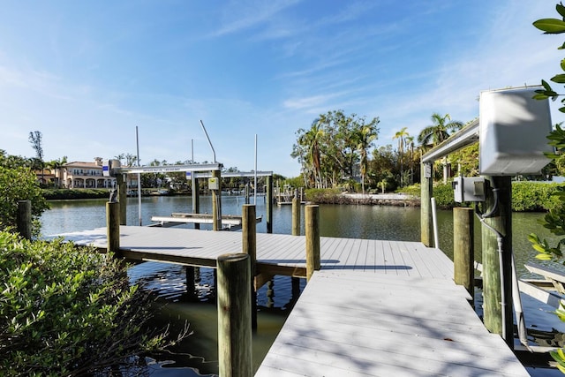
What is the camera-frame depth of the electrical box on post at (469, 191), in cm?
278.7
